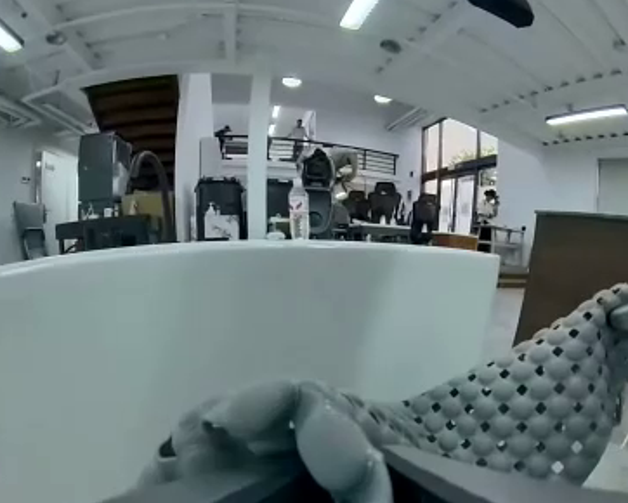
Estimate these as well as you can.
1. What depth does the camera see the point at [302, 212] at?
Roughly 966 millimetres.
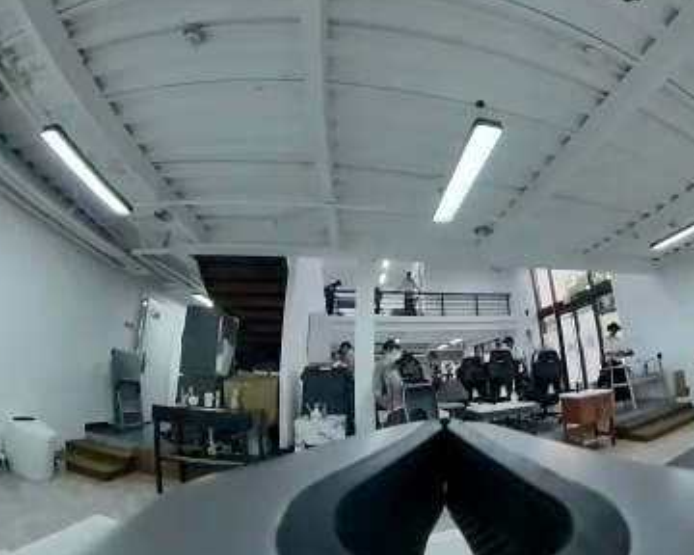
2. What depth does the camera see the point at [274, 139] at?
Roughly 2205 millimetres.
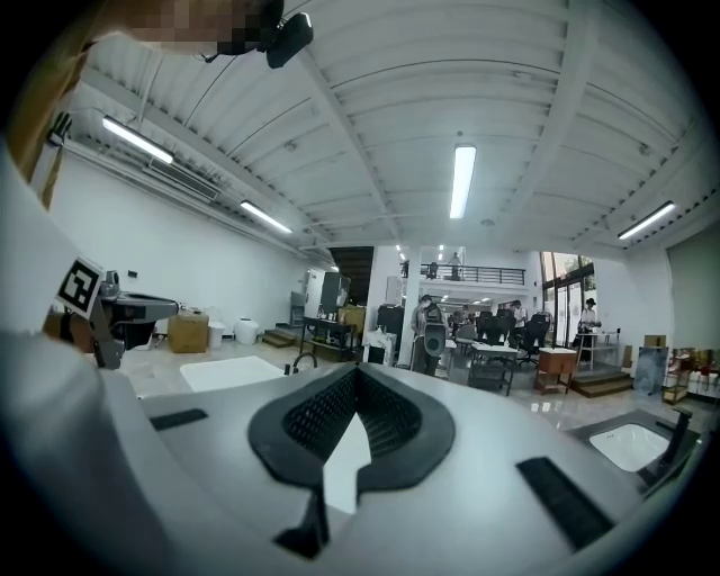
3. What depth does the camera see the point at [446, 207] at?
Roughly 2356 millimetres.
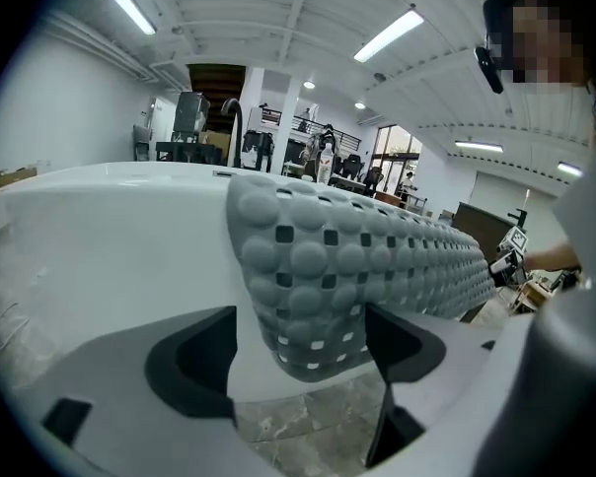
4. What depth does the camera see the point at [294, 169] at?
Roughly 2589 millimetres.
